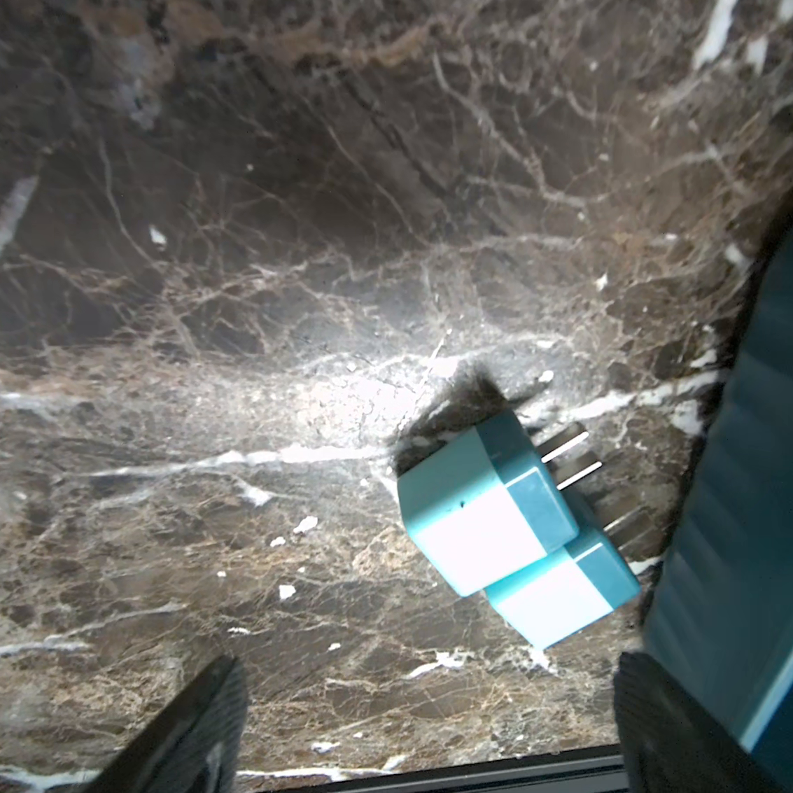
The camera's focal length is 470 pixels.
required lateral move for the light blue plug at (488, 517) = right
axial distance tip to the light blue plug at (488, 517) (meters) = 0.047
